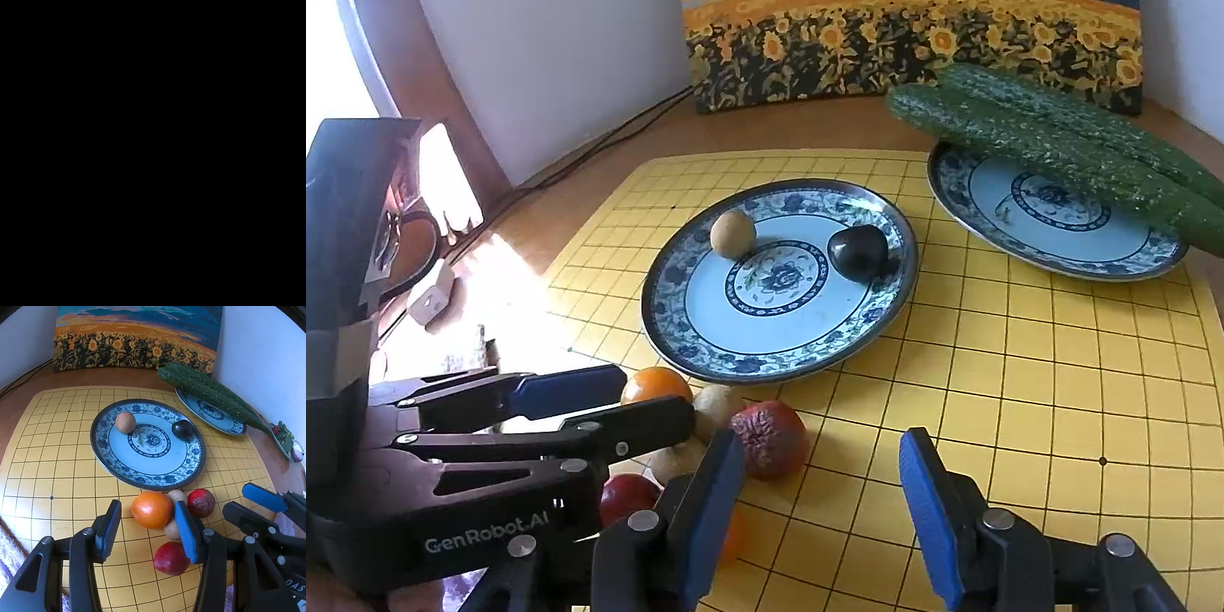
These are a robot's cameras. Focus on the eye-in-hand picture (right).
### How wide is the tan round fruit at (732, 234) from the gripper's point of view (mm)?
I'd estimate 27 mm.

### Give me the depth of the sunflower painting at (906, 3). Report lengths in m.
Looks like 0.316 m.

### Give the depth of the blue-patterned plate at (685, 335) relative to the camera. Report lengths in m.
About 0.206 m from the camera.

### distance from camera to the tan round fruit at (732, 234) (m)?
Somewhere near 0.226 m.

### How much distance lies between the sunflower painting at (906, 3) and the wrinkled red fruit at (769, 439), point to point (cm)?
About 40.3 cm, straight-line.

